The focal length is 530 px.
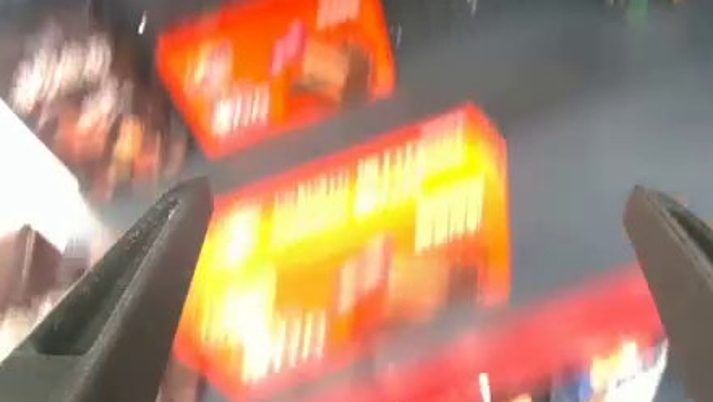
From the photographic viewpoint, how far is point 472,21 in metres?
0.506

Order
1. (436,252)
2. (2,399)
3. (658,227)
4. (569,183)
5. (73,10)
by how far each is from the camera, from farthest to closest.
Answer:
(73,10) → (569,183) → (436,252) → (658,227) → (2,399)

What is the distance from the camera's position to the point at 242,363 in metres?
0.270

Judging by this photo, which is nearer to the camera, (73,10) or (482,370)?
(482,370)

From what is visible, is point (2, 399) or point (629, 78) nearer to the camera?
point (2, 399)

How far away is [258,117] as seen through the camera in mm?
461

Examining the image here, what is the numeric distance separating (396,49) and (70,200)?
0.325 meters

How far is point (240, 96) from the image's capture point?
0.446m

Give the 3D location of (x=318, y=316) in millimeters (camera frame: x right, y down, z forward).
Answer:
(-18, 59, 269)

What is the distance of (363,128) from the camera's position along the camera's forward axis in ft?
1.480

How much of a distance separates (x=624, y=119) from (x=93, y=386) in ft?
1.234

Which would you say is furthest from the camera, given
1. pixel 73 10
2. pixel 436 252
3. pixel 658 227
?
pixel 73 10

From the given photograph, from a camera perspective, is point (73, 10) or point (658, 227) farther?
point (73, 10)

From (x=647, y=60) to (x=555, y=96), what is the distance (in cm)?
7.7

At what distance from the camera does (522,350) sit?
11.04 inches

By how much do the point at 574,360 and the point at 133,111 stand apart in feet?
1.192

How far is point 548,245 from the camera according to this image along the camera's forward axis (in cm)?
30.5

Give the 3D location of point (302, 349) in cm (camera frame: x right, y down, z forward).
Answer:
(-2.7, 7.8, 27.5)

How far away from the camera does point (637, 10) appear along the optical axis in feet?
1.528

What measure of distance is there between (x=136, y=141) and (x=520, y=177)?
0.298 metres

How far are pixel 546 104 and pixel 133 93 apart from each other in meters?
0.325

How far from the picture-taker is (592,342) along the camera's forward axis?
28.9 centimetres

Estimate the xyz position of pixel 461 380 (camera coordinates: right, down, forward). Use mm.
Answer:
(57, 97, 279)
